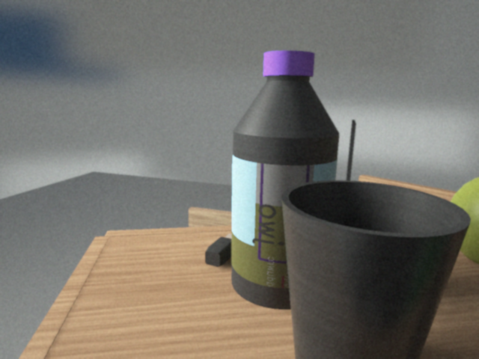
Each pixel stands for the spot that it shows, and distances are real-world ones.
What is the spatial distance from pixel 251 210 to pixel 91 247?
162 mm

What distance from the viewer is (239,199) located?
0.670 ft

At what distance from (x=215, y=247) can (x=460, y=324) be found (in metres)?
0.164

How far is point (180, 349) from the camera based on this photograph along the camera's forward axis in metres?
0.172

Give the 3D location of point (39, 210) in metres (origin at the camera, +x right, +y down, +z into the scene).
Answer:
(-2.400, 0.372, 3.994)

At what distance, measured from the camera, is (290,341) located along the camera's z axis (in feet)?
0.587

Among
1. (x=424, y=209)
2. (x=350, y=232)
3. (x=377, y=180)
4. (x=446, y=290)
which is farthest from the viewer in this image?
(x=377, y=180)

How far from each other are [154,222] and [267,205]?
11.979 feet

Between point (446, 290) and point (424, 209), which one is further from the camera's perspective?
point (446, 290)

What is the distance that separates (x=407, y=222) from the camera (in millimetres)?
160

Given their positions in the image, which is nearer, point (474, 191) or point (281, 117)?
point (281, 117)

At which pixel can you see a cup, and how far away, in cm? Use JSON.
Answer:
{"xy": [365, 269], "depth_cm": 11.2}

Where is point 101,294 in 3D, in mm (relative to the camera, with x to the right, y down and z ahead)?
(-90, 75, 218)

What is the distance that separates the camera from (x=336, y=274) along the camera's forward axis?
118 millimetres

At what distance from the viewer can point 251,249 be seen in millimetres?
203

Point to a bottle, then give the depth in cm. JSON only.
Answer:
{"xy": [271, 164], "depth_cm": 18.5}

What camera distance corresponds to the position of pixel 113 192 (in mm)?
4761

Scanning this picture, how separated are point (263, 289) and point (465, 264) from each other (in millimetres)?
176

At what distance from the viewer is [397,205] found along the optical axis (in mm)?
163
